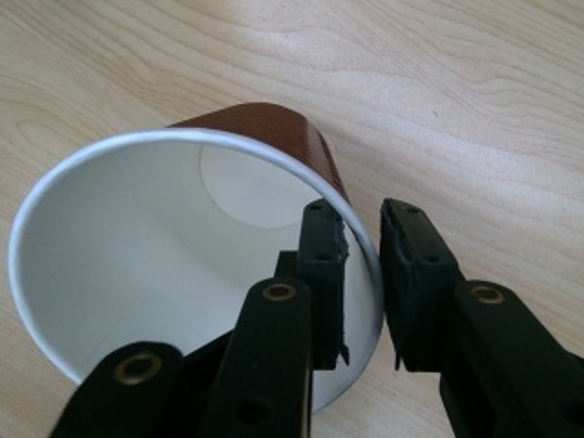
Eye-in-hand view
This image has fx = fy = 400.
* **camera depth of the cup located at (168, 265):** 17.1 centimeters
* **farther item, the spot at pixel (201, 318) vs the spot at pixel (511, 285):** The spot at pixel (511, 285)
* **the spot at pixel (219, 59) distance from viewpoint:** 21.8 centimeters
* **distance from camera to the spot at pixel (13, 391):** 21.8 centimeters
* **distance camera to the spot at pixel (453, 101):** 20.4 centimeters
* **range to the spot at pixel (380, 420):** 20.1 centimeters
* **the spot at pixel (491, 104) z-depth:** 20.2 centimeters
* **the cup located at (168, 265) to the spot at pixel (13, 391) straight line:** 12.4 centimeters
